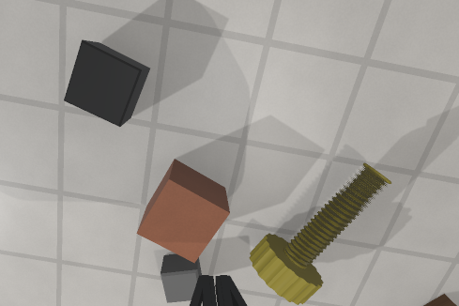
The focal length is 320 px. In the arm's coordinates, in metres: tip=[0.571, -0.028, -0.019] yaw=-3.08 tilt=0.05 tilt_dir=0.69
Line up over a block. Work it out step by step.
Block: at (185, 211)
Where the gripper would land: (211, 235)
Gap right in the image: about -0.012 m
Gap up in the image: about 0.013 m
Image right, in the arm's axes = (cos(yaw), sin(yaw)) = (cos(-3.08), sin(-3.08)) = (-0.998, -0.062)
Image up, in the arm's axes = (-sin(yaw), cos(yaw)) = (0.062, -0.998)
Move = gap right * image right + gap up * image up = -0.012 * (-0.998, -0.062) + 0.013 * (0.062, -0.998) = (0.013, -0.012) m
New position = tip + move = (0.571, -0.028) + (0.013, -0.012) = (0.584, -0.040) m
Distance to move = sqrt(0.013^2 + (-0.012)^2) = 0.018 m
Lined up before the move (within 0.02 m)? 0.018 < 0.02, so yes
